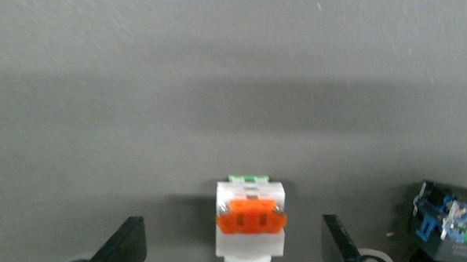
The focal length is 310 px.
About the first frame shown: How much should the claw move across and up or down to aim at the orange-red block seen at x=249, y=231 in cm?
0.8 centimeters right; 0.6 centimeters up
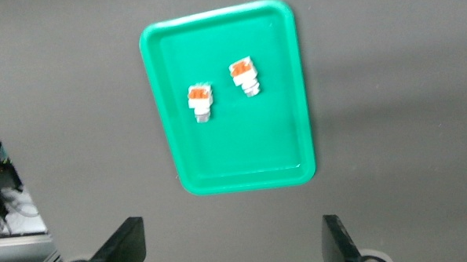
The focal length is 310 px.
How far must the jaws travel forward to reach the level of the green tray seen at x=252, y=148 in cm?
42.4 centimeters
